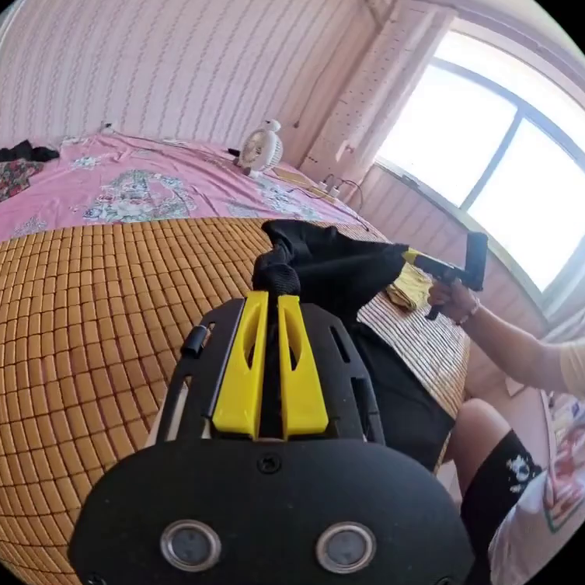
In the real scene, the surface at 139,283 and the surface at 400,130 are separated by 92.4 in, point to point.
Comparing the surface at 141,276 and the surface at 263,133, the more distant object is the surface at 263,133.
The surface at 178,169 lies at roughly 31.2 in from the camera.
